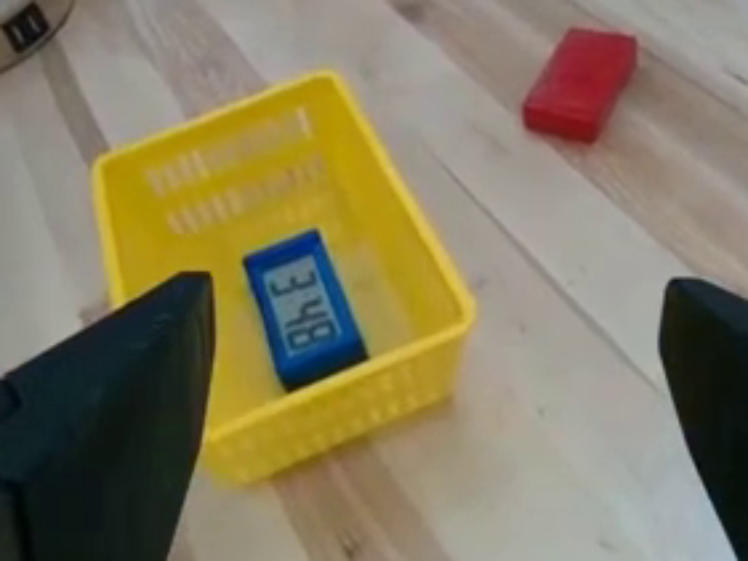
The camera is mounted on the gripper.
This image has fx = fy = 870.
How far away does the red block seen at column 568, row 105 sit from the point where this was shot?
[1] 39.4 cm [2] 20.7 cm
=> [1]
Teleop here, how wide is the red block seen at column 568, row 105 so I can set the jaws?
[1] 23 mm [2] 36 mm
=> [2]
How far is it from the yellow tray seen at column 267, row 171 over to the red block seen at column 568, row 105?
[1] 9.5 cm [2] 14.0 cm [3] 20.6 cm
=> [2]
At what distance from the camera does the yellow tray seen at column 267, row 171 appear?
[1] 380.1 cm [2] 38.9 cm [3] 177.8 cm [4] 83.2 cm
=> [2]
